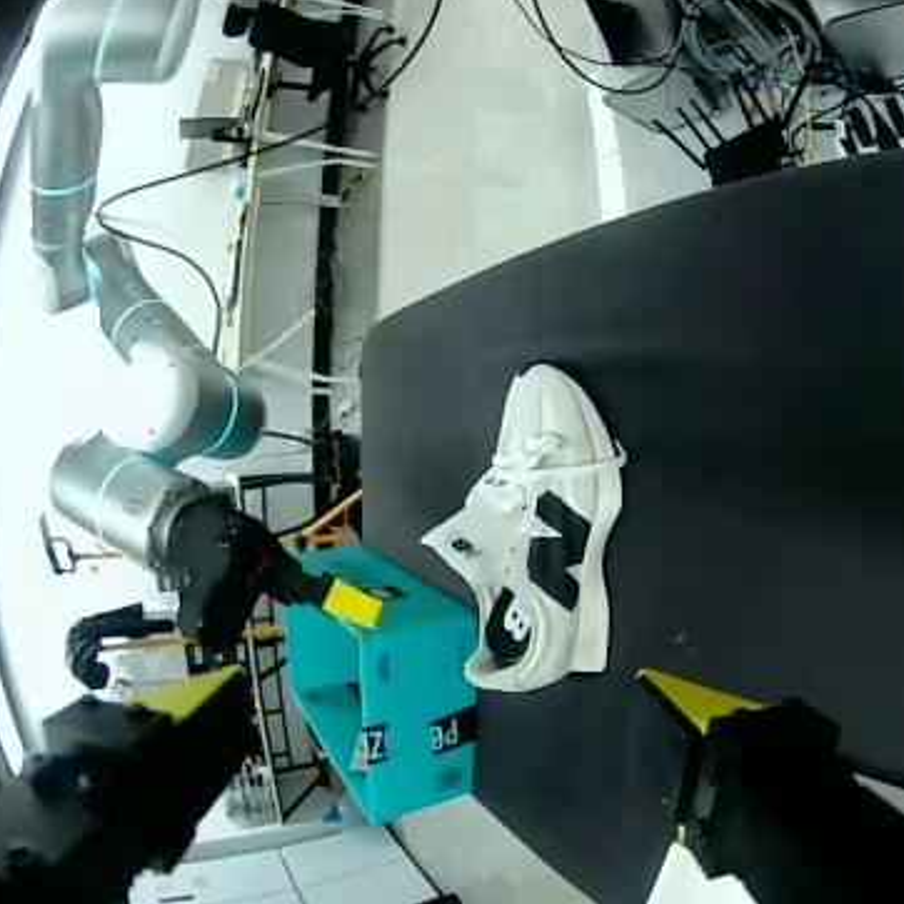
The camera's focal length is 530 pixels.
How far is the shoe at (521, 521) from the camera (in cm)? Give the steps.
Actual size ~ 28.1 cm
Opposite edges: (506, 691), (536, 365)
Size in pixels = sqrt((536 - 506)**2 + (691 - 365)**2) = 327 px
Depth = focal length * actual size / size in pixels = 530 * 28.1 / 327 = 45.5 cm
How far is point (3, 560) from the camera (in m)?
2.432
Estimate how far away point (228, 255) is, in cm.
292.5
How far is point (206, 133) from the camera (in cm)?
246.1
